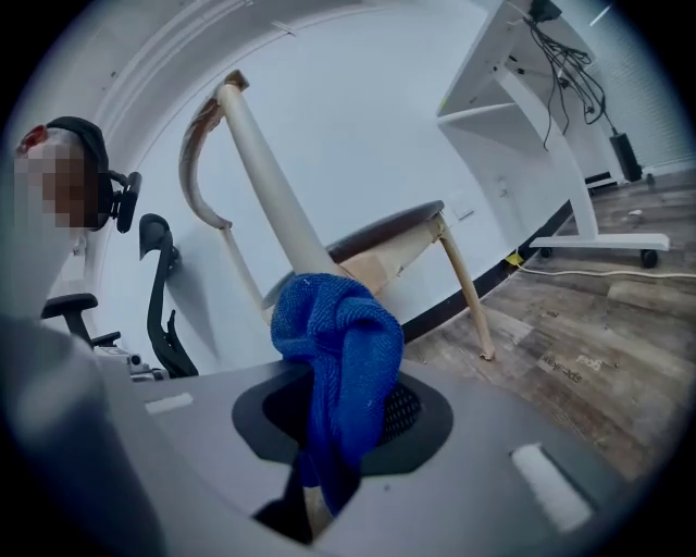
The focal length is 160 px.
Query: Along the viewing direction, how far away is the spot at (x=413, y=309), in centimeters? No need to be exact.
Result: about 60 centimeters
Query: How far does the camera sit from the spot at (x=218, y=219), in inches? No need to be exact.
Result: about 13 inches
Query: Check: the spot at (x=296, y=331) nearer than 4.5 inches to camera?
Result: yes
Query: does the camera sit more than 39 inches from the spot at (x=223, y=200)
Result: no
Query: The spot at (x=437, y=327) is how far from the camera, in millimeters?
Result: about 586 millimeters
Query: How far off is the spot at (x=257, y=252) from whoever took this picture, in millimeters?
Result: about 642 millimeters
